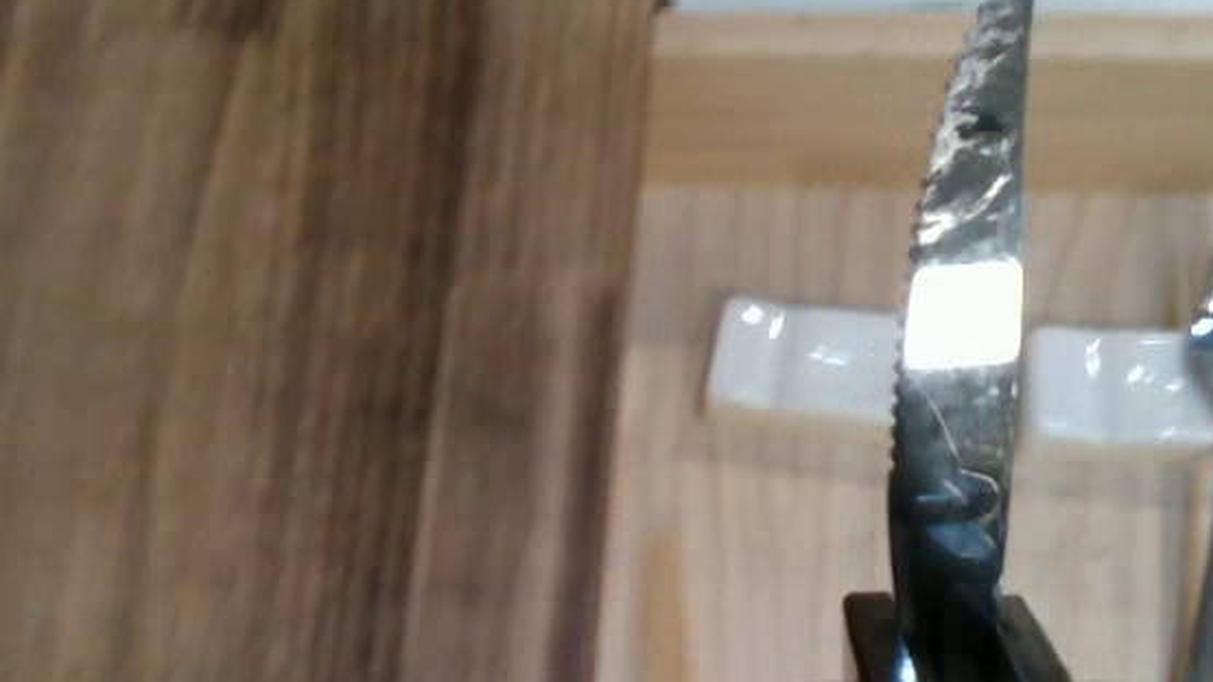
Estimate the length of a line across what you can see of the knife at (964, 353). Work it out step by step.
Real size ≈ 1.4 cm
Endpoints: (902, 349), (1020, 357)
Apparent size = √((1020 - 902)² + (357 - 349)²) = 118 px
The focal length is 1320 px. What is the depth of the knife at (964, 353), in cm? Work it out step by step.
Depth = focal length · real size / apparent size = 1320 · 1.4 / 118 = 15.7 cm
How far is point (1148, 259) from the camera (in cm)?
47.4
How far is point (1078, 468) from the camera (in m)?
0.46
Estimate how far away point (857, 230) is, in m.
0.49
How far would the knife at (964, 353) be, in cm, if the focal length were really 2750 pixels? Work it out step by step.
Depth = focal length · real size / apparent size = 2750 · 1.4 / 118 = 32.6 cm
